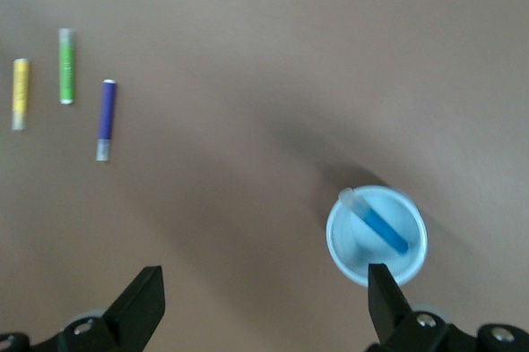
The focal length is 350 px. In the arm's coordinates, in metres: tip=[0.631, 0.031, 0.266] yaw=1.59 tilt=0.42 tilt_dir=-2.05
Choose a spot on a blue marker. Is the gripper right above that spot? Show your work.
Blue marker: at (355, 202)
Going straight down, the gripper lands at: (361, 209)
Error right in the picture ~ 0.011 m
Error up in the picture ~ 0.017 m
Picture right, in the arm's axes = (cos(yaw), sin(yaw)) = (cos(1.59), sin(1.59)) = (-0.019, 1.000)
Picture up, in the arm's axes = (-sin(yaw), cos(yaw)) = (-1.000, -0.019)
Move = error right * picture right + error up * picture up = 0.011 * (-0.019, 1.000) + 0.017 * (-1.000, -0.019) = (-0.017, 0.011) m
Goal = tip + move = (0.631, 0.031) + (-0.017, 0.011) = (0.614, 0.042) m
Length of the move = sqrt((-0.017)**2 + 0.011**2) = 0.02025 m
Lined up (within 0.02 m)? 0.02025 >= 0.02, so no
